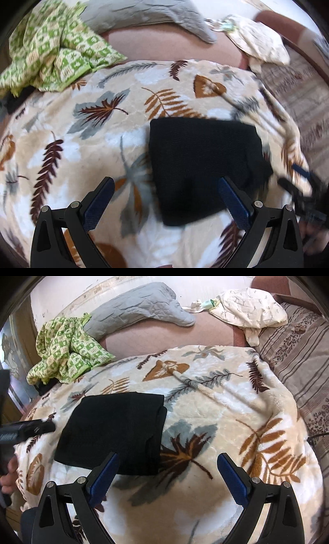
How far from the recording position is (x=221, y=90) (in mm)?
352

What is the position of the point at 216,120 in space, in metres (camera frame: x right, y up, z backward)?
(0.086, 0.035, -0.203)

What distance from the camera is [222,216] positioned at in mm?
166

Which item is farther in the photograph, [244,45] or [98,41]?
[244,45]

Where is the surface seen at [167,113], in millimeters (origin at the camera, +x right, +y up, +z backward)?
(4, 60, -275)

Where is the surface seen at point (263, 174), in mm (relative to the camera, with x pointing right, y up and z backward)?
(169, -59, -168)

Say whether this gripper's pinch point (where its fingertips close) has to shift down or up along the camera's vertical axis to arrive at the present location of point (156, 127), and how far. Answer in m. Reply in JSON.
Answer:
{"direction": "up", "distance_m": 0.055}

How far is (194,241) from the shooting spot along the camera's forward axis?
14.3 centimetres

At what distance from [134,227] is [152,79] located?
362 millimetres

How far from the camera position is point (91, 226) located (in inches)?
2.34

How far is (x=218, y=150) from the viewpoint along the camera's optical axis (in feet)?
0.594

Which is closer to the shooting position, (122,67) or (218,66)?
(122,67)

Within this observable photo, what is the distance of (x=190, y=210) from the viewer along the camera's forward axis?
140 millimetres

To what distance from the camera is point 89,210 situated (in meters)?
0.062

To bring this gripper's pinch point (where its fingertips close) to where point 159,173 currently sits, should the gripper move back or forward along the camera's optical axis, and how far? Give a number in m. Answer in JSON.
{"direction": "forward", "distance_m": 0.033}

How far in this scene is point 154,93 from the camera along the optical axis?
0.307m

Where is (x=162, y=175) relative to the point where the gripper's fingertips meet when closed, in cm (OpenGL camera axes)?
(-0.5, -1.0, -3.1)

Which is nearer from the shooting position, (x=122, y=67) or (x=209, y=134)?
(x=209, y=134)

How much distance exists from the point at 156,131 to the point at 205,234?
18.0 centimetres

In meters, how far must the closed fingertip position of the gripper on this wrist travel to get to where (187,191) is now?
0.044

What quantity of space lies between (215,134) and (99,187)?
0.173m

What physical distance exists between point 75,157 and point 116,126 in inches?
3.94

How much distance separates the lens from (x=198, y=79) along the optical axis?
356 mm

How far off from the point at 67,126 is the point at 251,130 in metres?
0.391

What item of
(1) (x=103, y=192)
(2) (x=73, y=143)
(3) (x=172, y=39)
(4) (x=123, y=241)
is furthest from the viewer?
(3) (x=172, y=39)

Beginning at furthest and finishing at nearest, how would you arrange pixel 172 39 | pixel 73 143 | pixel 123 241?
pixel 172 39, pixel 73 143, pixel 123 241

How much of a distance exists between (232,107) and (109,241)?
1.339 feet
